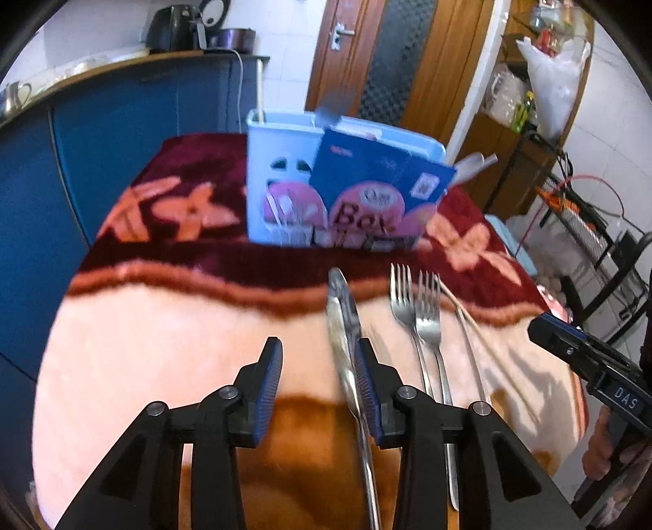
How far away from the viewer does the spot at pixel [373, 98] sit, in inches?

around 43.7 inches

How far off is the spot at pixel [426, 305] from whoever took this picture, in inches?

around 8.0 inches

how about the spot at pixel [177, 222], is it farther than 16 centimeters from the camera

yep

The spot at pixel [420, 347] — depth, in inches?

around 7.1 inches

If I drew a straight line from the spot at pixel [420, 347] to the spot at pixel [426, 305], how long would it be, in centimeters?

around 4.0 centimeters

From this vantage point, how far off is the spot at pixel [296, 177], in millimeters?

around 178 millimeters

